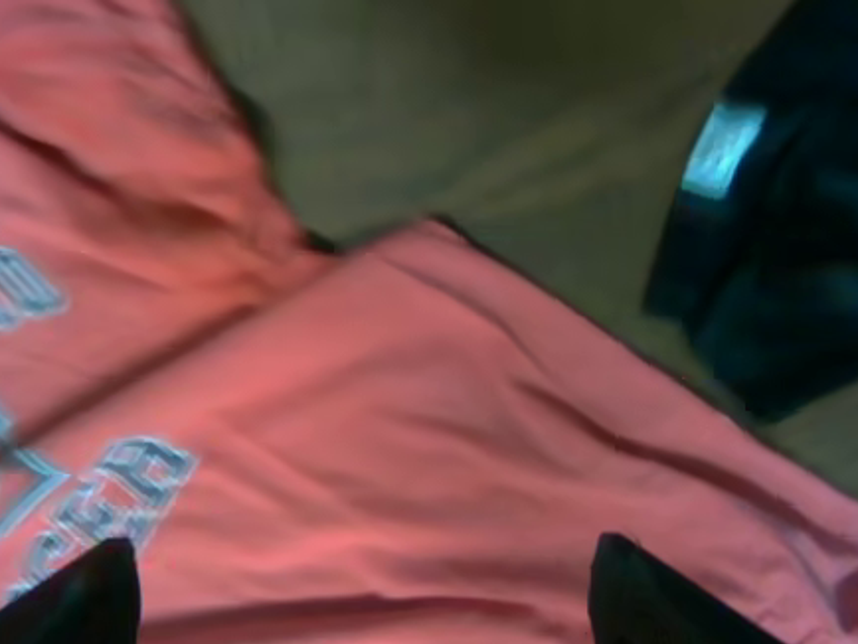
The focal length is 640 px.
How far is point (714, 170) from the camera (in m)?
0.307
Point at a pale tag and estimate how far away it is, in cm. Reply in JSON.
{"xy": [722, 149], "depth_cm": 30.5}
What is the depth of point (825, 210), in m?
0.304
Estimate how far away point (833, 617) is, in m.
0.318
